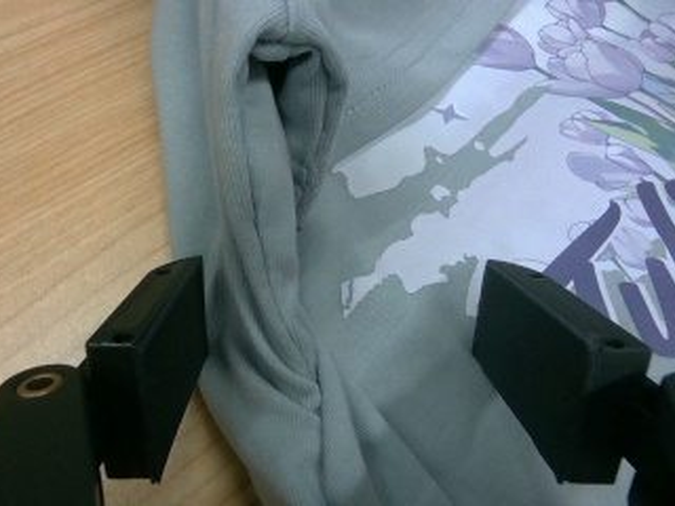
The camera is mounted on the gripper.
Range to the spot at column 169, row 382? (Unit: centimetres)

7.0cm.

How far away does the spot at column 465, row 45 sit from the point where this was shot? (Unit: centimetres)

14.1cm.

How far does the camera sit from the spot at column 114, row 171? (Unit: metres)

0.117m.

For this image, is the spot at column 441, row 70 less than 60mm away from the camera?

No.

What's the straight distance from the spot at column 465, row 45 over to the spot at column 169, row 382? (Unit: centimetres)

12.7cm.

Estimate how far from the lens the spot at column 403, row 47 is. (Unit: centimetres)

13.3cm.

